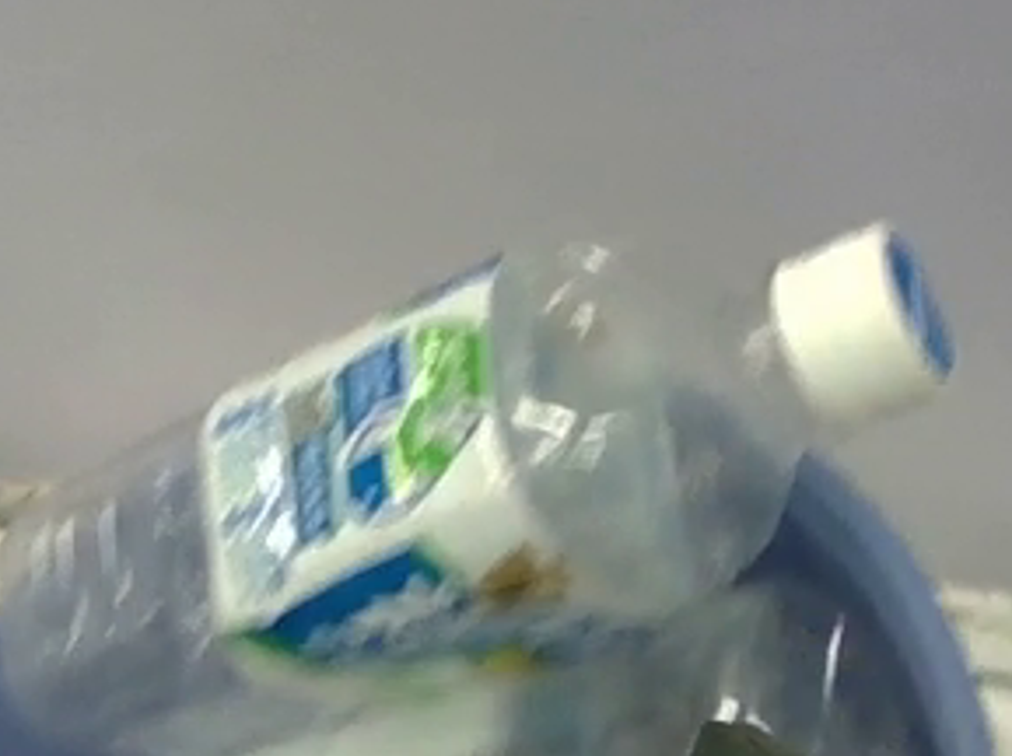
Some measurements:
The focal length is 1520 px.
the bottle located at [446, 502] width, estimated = 7 cm
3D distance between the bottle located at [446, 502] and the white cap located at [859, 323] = 7 cm
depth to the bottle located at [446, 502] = 25 cm
